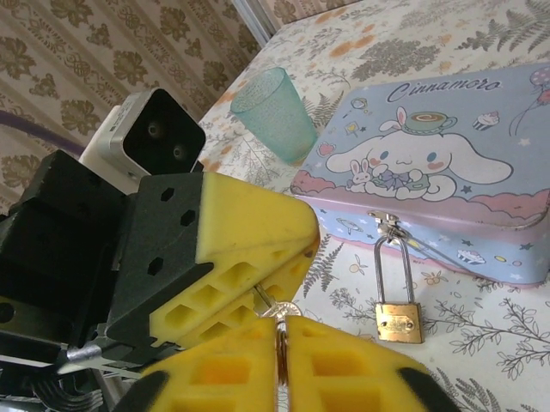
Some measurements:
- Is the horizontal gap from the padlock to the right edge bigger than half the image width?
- No
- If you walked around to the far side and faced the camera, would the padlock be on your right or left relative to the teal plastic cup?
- Left
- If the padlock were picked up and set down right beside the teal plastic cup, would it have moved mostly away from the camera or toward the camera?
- Away from the camera
